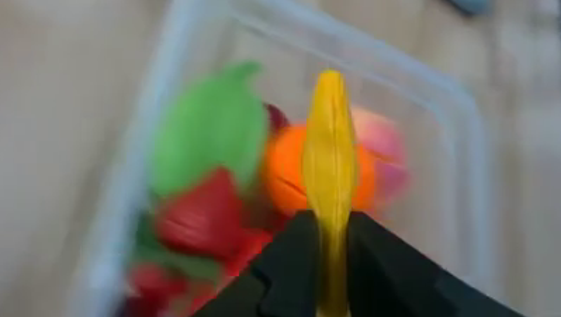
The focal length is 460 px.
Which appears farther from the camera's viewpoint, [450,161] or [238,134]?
[450,161]

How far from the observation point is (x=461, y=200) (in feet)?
1.033

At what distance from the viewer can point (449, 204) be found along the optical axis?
1.007 ft

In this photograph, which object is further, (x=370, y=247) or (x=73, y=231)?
(x=73, y=231)

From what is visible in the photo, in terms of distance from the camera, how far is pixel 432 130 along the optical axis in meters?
0.321

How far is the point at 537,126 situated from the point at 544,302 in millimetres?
148

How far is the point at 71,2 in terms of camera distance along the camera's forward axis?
0.225 m

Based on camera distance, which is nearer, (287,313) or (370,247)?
(287,313)

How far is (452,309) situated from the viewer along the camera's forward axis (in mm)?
62

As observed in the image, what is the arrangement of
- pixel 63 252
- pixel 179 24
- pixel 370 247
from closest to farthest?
pixel 370 247 → pixel 63 252 → pixel 179 24

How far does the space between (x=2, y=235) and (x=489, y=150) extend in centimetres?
32.1

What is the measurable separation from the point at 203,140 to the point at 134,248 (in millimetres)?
61

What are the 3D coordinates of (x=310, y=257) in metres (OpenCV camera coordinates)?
(0.005, 0.017, 0.079)

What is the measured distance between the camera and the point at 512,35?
410 mm

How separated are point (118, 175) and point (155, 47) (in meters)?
0.072

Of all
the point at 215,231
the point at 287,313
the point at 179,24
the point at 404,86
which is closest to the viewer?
the point at 287,313

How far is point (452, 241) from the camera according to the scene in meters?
0.299

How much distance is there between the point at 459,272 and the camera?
0.967 feet

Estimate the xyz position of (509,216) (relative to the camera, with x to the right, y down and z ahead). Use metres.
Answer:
(0.170, 0.043, 0.335)

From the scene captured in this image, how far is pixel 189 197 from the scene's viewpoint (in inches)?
6.78

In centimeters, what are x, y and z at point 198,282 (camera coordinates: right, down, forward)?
(-3.2, 4.9, 18.1)

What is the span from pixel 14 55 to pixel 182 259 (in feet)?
0.401

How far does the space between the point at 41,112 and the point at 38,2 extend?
0.056 meters
